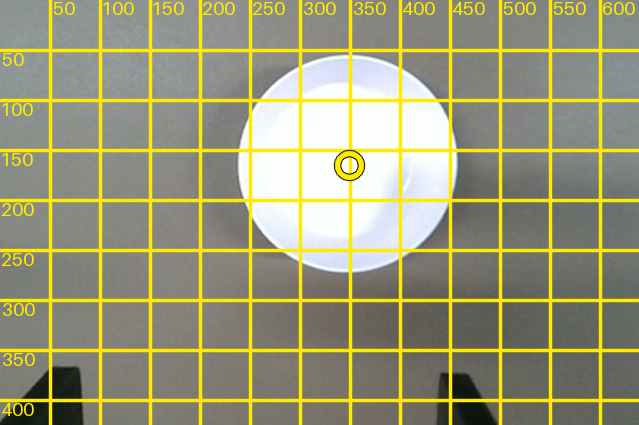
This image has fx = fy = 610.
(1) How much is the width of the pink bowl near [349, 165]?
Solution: roughly 12.6 cm
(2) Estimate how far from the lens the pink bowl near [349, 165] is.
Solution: roughly 37.7 cm
